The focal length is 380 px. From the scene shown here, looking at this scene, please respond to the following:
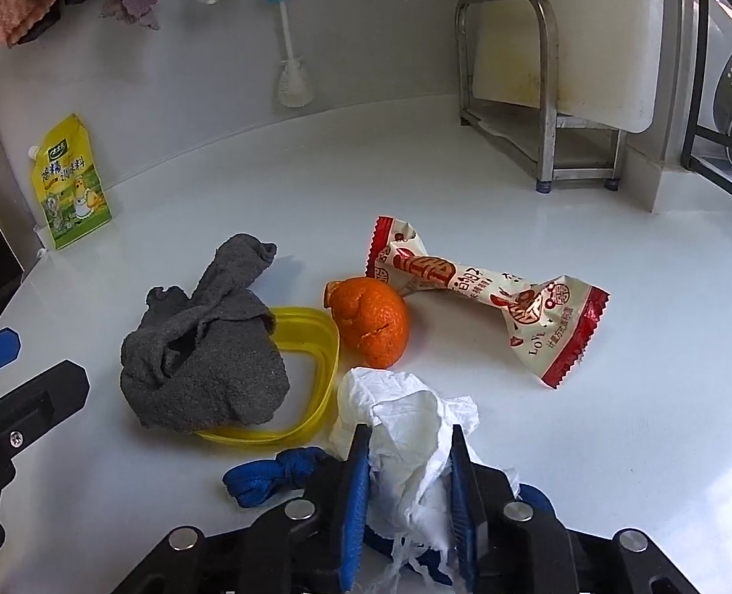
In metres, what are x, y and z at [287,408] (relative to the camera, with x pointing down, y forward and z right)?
(0.048, 0.158, -0.035)

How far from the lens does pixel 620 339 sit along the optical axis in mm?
153

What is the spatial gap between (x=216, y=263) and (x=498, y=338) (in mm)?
146

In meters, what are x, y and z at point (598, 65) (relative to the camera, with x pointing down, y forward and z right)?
(-0.147, 0.165, 0.131)

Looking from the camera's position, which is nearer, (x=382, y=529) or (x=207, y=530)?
(x=382, y=529)

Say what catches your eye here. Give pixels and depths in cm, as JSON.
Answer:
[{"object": "bench", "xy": [682, 363], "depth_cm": 13.4}, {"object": "crumpled white tissue", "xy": [411, 419], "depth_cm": 11.1}]

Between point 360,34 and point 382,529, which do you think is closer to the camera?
point 382,529

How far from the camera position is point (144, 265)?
0.981 feet

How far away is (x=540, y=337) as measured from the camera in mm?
140

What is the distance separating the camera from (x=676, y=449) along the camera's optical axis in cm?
10.5

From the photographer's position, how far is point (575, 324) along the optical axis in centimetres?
13.0

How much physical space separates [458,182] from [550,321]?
0.640ft

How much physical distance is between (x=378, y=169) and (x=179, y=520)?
317 millimetres

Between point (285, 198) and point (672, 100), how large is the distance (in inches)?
13.13

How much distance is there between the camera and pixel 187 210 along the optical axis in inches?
14.64

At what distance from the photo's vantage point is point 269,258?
0.211 m

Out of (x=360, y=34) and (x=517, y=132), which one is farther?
(x=360, y=34)

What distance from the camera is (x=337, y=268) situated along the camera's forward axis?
0.759ft
